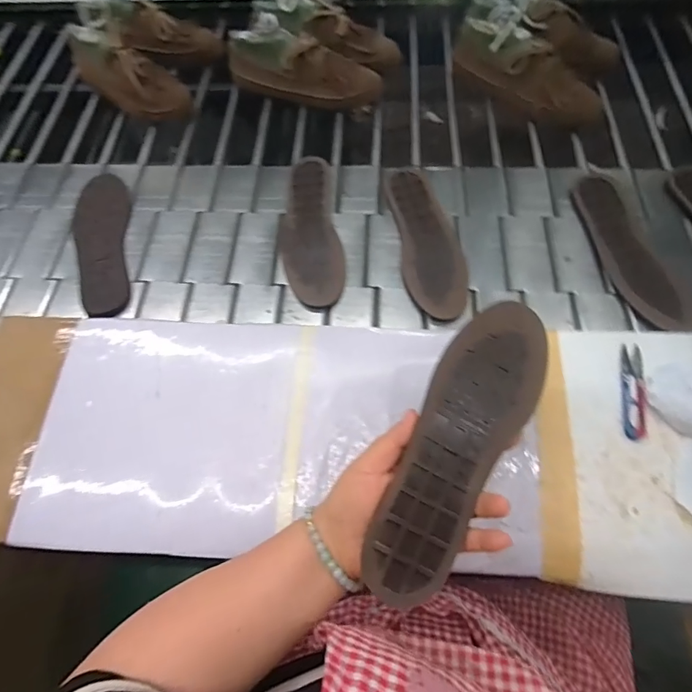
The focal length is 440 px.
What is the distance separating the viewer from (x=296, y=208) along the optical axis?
63.8 centimetres

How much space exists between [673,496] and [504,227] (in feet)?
1.246

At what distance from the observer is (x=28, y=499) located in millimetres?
446

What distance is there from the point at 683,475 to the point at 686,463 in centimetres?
1.2

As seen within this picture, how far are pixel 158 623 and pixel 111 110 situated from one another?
2.659ft

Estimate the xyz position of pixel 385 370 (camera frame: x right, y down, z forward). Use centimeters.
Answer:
(4.4, 2.6, 48.4)

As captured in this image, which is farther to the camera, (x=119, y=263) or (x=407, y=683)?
(x=119, y=263)

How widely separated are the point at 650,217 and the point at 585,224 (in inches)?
3.85

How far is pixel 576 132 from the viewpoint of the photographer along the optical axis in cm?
70.0

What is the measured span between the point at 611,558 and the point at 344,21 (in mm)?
818

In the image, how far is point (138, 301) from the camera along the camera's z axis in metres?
0.591

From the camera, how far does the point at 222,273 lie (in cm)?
60.8

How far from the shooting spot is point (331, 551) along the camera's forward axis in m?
0.329

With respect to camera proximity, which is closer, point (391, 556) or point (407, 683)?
point (407, 683)

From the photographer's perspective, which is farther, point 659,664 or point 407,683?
point 659,664

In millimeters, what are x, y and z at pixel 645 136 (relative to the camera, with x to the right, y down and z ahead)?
(475, -334, 690)

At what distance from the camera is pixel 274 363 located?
0.504 metres

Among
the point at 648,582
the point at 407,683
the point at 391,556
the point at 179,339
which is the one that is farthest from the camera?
the point at 179,339

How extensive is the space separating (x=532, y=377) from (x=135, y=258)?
1.778ft

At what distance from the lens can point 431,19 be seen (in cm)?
80.3

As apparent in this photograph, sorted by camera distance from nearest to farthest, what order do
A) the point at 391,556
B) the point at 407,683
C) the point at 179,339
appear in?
the point at 407,683 < the point at 391,556 < the point at 179,339

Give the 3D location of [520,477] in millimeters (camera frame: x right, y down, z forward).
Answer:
(170, 127, 435)

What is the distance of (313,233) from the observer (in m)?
0.609
